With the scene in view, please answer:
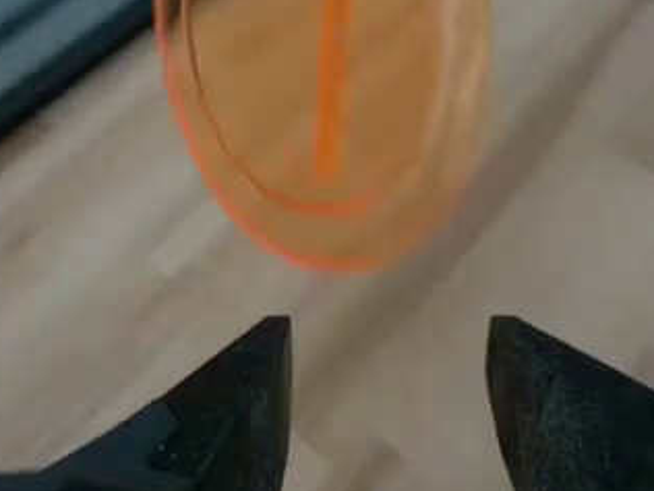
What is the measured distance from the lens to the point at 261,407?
0.082 m

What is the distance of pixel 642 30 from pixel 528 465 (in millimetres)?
483

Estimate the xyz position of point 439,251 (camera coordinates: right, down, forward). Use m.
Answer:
(0.067, 0.004, 0.398)

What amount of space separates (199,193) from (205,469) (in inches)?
14.43

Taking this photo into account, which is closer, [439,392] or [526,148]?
[439,392]

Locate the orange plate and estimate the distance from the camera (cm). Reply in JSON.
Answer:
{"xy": [323, 54], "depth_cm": 22.1}

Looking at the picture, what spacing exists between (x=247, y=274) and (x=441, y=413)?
13.4cm

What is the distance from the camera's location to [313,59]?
21.8 centimetres

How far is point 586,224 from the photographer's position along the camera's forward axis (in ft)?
1.334

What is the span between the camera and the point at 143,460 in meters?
0.062

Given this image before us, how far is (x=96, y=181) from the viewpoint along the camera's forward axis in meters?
0.423

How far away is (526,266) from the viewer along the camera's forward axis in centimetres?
39.3

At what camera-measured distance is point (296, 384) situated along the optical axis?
361 mm

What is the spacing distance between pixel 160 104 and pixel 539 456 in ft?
1.344

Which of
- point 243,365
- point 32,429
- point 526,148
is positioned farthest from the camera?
point 526,148

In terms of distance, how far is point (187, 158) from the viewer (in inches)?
16.94

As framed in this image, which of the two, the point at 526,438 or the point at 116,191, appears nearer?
the point at 526,438

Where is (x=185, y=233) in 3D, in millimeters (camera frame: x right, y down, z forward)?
(-85, -8, 405)
